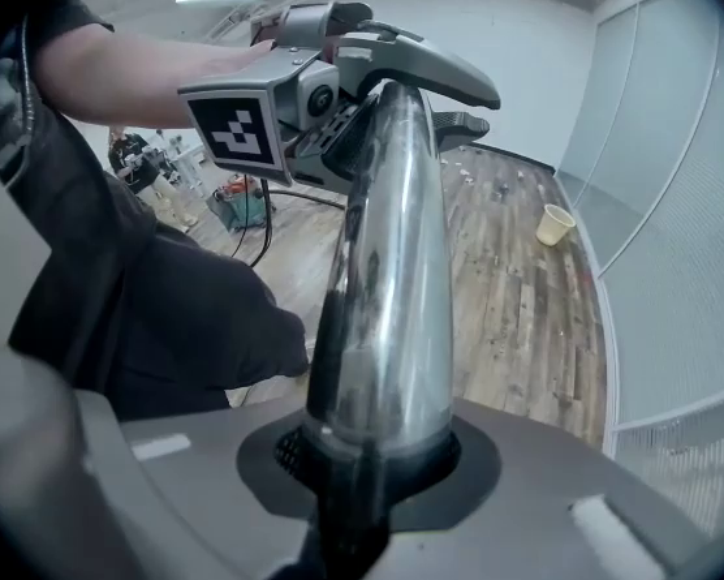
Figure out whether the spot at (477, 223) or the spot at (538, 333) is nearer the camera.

The spot at (538, 333), I think.

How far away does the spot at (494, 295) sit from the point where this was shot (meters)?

Roughly 0.98 m from the viewpoint.

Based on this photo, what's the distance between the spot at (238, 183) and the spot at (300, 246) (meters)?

It's about 0.77 m.

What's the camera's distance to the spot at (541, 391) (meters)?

Somewhere near 0.64 m.

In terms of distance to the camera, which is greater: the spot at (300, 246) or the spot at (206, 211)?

the spot at (206, 211)

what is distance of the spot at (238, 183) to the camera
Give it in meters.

Close to 1.34 m.

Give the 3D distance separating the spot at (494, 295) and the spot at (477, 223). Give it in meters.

Approximately 0.68 m.

